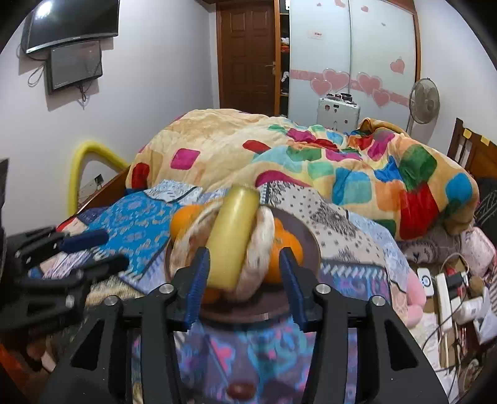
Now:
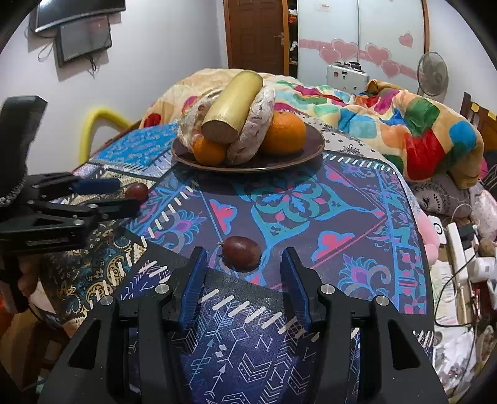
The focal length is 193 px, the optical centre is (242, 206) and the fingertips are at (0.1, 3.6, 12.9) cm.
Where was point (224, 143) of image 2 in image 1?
[221, 290]
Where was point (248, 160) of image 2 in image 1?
[245, 301]
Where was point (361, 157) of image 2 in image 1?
[354, 263]
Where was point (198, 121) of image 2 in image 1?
[190, 255]
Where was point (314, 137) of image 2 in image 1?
[311, 254]
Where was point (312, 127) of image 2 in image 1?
[309, 230]
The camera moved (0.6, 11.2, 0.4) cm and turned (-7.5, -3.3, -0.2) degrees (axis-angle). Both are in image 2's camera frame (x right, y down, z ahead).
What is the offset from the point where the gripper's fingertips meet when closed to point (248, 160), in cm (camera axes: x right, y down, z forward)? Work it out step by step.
In image 1: (245, 301)
Lens distortion: small
Without the rotation = (245, 301) rotated by (7.5, 3.3, 0.2) degrees = (255, 272)
Parallax in y = 272 - 160 = 112 px
Pixels from centre = 272 - 206 = 66 px
Depth = (focal length * move down - pixels from centre * move ahead) / parallax = (193 * 11.2 - 66 * 0.4) / 112 = (2161.6 - 26.4) / 112 = 2135.2 / 112 = 19.1 cm
Right of the camera = (x - centre x) * depth / focal length = (248 - 242) * 19.1 / 193 = 0.6 cm
Down from the camera = (y - centre y) * depth / focal length = (160 - 206) * 19.1 / 193 = -4.6 cm
From the fingertips = (right, down, depth) - fingertips = (0.6, -4.6, 19.1) - (0.1, 3.6, 12.9) = (0.5, -8.2, 6.2) cm
Would the fingertips close on that exact spot? no
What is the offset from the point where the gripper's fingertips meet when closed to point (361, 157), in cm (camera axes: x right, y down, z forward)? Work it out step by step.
In image 1: (354, 263)
Lens distortion: too large to triangulate
Depth by eye: about 21.2 cm
Right of the camera: about 15.5 cm
Down from the camera: about -6.4 cm
From the fingertips = (right, down, depth) - fingertips = (15.5, -6.4, 21.2) - (0.1, 3.6, 12.9) = (15.4, -10.0, 8.3) cm
Would the fingertips close on that exact spot? no
